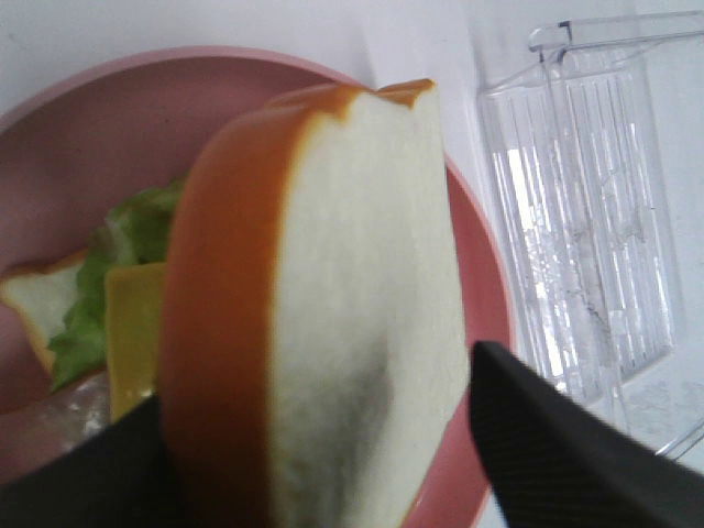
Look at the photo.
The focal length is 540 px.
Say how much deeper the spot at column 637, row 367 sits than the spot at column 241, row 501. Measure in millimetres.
251
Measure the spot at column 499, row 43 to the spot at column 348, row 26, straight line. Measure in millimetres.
87
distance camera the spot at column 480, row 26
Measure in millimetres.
263
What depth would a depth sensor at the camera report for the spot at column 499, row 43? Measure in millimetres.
270
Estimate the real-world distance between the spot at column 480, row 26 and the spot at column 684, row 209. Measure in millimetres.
193
